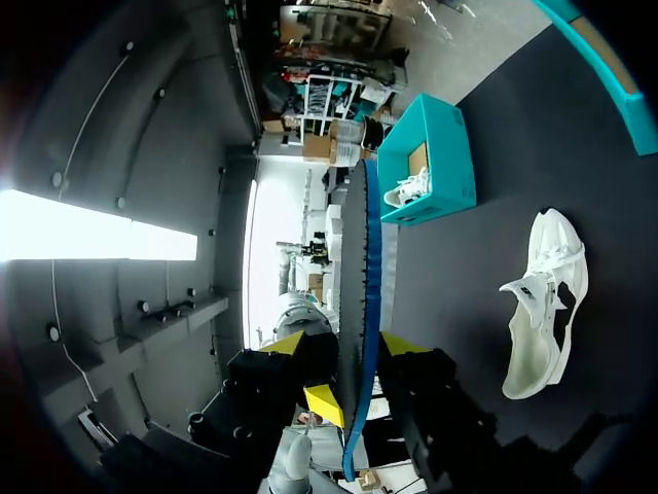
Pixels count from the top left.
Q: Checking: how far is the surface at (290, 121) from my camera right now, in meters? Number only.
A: 3.91
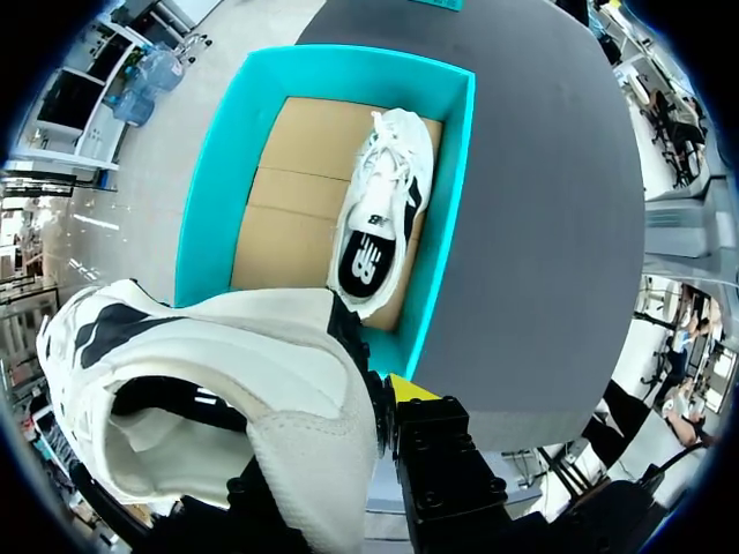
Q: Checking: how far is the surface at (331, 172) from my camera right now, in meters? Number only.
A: 0.34
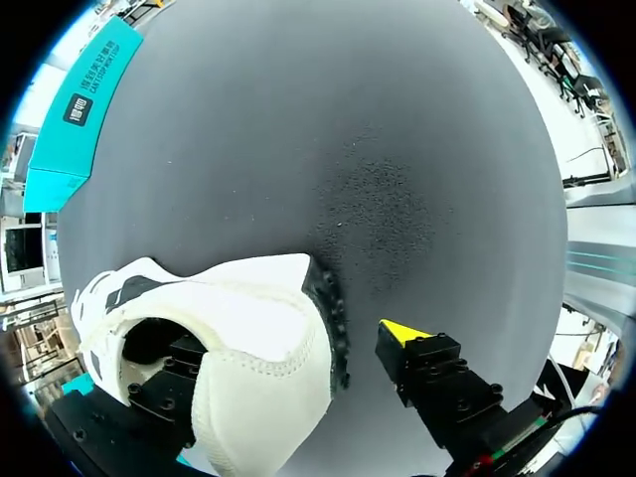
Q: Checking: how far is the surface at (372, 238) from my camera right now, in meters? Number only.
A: 0.14
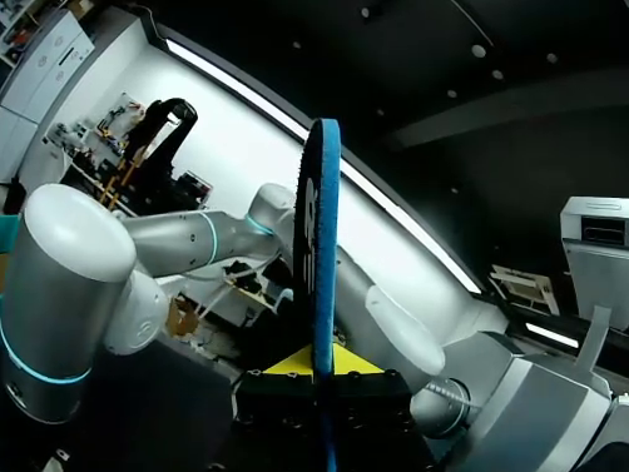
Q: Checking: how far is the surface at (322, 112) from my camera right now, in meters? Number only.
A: 2.85
